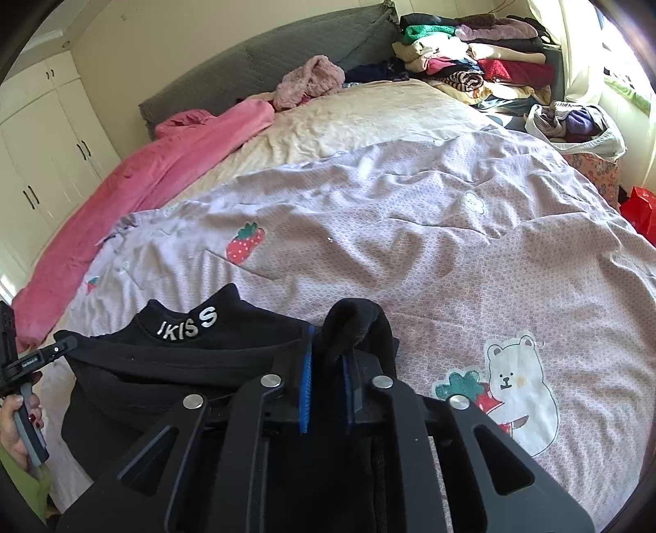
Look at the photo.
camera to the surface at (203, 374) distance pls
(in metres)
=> 0.166
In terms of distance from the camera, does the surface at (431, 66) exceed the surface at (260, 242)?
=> yes
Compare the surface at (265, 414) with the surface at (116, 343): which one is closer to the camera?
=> surface at (265, 414)
